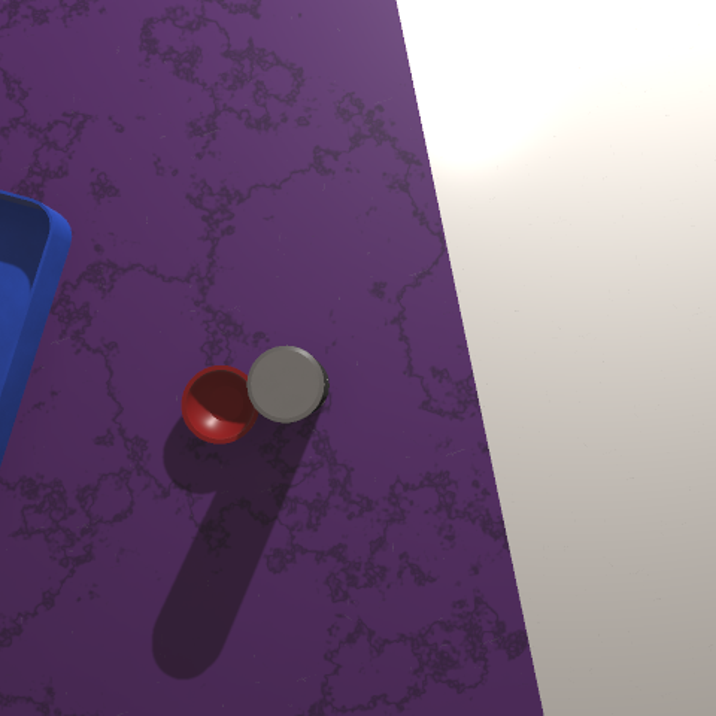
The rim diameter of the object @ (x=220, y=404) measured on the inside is 7.1cm.
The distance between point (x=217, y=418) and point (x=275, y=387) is 14.6cm.
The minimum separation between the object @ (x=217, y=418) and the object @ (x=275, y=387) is 0.7cm.
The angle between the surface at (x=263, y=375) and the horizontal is 0°.
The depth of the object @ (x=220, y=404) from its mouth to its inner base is 2.3cm.
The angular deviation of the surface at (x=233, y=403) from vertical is 90°.
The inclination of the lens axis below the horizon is 86°.
